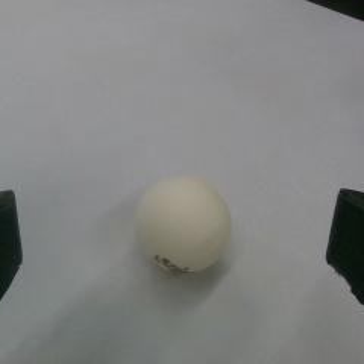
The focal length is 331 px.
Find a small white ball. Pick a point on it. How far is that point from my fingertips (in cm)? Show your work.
Where the fingertips would meet: at (167, 204), depth ≈ 11.4 cm
Small white ball: at (182, 223), depth ≈ 12.3 cm
Ahead = object depth − fingertip depth = 12.3 − 11.4 = 0.9 cm
Right of the fingertips ≈ 0.6 cm
Down from the fingertips ≈ 0.8 cm
Straight-line distance = √(ahead² + right² + down²) = √(0.9² + 0.6² + 0.8²) = 1.3 cm
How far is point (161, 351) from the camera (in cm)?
12.5
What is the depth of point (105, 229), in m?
0.159
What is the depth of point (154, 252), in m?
0.125
